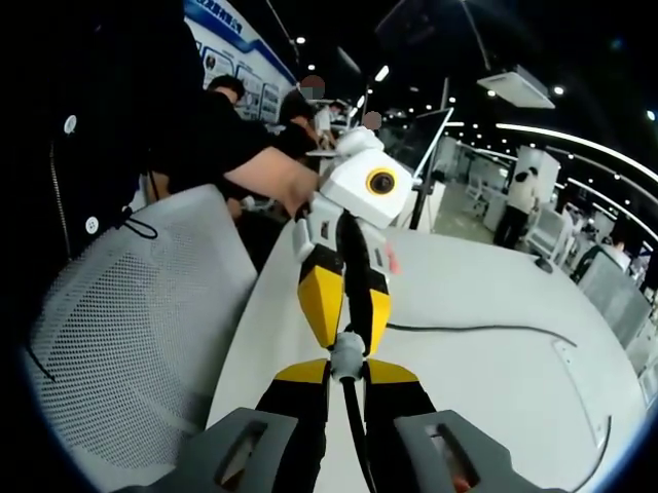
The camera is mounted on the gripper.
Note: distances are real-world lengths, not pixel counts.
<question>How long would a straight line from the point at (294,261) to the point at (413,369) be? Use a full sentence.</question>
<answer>The segment joining the point at (294,261) and the point at (413,369) has a length of 276 millimeters.</answer>
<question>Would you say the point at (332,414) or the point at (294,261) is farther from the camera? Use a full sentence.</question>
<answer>Of the pair the point at (332,414) and the point at (294,261), the one farther out is the point at (294,261).</answer>
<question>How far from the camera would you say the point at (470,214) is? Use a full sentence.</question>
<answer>Judging by eye, the point at (470,214) is 3848 millimeters from the camera.</answer>
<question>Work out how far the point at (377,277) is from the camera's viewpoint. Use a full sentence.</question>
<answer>In camera coordinates, the point at (377,277) has a depth of 166 millimeters.</answer>
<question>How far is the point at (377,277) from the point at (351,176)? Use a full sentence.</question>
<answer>The point at (377,277) and the point at (351,176) sit about 89 millimeters from each other.</answer>
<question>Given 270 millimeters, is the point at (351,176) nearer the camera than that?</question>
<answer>yes</answer>
